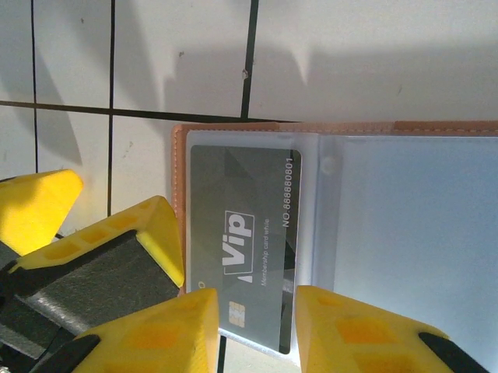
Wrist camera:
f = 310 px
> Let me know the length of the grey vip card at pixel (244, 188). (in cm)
8.5 cm.
